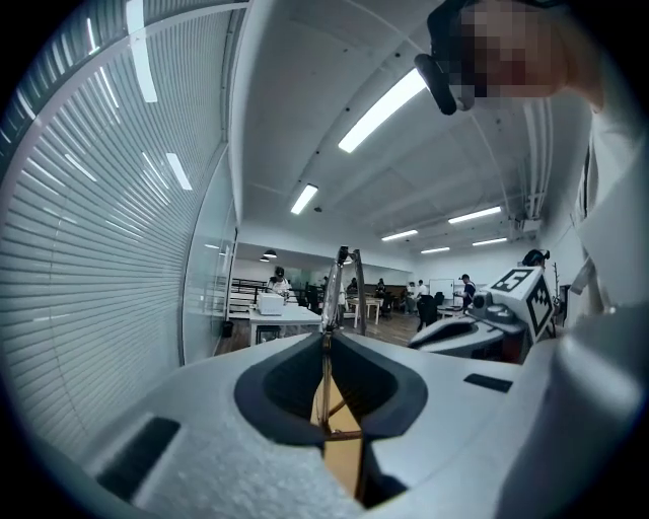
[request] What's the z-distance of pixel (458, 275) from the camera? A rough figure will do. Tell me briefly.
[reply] Pixel (458, 275) is at a depth of 17 ft.
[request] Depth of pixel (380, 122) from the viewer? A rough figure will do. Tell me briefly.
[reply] Pixel (380, 122) sits 4 ft from the camera.
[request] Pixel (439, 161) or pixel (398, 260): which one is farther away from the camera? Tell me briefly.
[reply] For pixel (439, 161) versus pixel (398, 260), the deeper object is pixel (398, 260).
